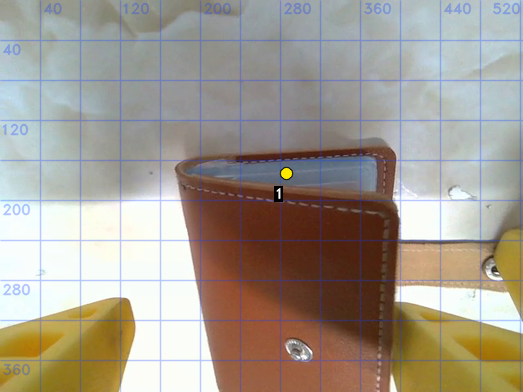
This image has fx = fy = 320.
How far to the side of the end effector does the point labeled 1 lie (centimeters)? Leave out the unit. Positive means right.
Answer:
+1.0
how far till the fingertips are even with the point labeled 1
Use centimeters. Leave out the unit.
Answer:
3.8
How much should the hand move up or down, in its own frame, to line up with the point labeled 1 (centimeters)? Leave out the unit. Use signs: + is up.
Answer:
+3.0
